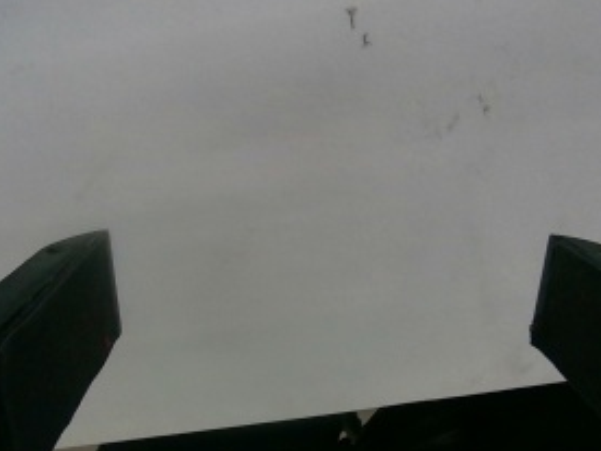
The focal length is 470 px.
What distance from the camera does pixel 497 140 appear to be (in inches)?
7.33

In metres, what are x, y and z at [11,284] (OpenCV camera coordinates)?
(-0.046, 0.009, 0.073)

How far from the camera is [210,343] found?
0.672 ft

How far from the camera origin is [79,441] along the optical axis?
0.708 feet

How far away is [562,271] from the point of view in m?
0.09

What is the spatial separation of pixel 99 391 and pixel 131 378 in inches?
0.67

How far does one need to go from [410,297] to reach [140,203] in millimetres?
118

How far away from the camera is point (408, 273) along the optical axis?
198 millimetres

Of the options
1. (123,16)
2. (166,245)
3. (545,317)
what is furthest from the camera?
(166,245)

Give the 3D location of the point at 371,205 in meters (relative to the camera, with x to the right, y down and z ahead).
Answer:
(0.028, -0.008, 0.192)

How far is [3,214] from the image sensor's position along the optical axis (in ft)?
0.62

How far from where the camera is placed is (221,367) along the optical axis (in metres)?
0.21

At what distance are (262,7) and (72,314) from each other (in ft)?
0.45

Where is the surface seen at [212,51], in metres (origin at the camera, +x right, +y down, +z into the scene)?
(-0.034, -0.066, 0.177)

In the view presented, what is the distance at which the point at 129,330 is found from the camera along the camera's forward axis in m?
0.20

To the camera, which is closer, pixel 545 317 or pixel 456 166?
pixel 545 317

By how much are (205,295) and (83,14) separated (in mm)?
120

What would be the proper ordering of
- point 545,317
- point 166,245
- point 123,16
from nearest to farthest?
point 545,317, point 123,16, point 166,245

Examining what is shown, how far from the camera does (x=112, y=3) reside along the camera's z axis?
6.79 inches

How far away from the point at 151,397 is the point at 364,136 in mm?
148

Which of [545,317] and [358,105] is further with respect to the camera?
[358,105]

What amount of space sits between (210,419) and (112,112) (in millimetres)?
140
